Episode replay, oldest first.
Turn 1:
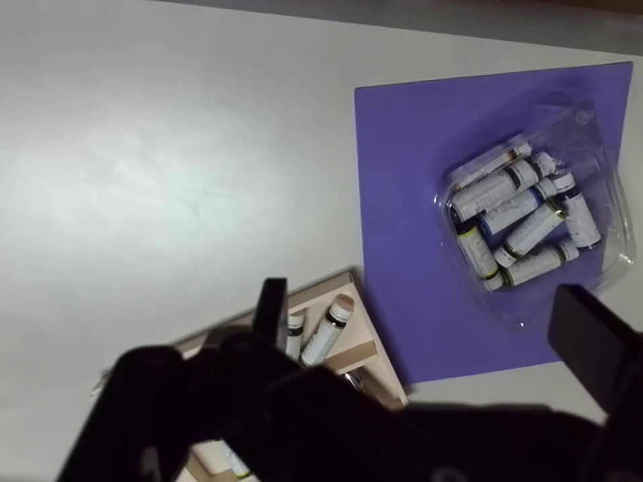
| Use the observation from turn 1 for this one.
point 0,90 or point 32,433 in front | point 0,90 |
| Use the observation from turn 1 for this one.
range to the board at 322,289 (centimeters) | 49.2 |
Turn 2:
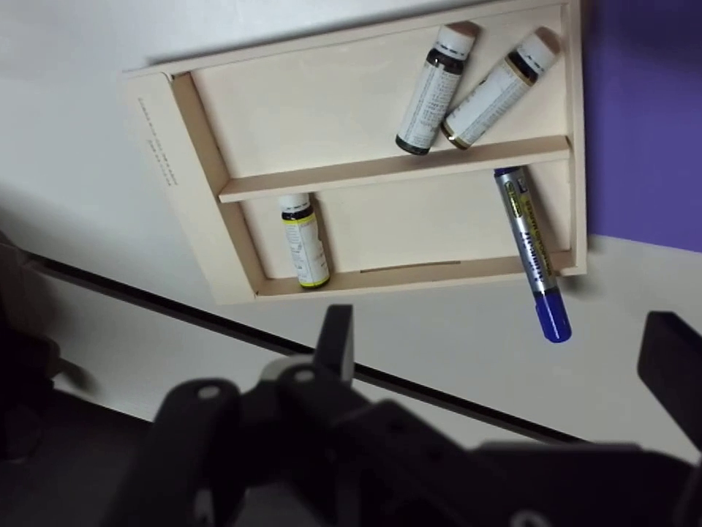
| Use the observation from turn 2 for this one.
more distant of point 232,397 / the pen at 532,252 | pen at 532,252 |
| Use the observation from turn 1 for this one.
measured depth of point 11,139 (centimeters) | 41.5 |
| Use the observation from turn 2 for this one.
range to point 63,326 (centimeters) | 53.5 |
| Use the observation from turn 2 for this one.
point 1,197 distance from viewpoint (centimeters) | 46.8 |
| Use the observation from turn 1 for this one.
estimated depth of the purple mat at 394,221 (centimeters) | 47.9 |
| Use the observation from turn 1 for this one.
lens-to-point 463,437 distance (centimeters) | 8.8 |
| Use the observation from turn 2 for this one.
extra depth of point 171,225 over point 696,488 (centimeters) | 37.4 |
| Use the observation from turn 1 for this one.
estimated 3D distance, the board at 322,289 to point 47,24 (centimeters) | 32.2 |
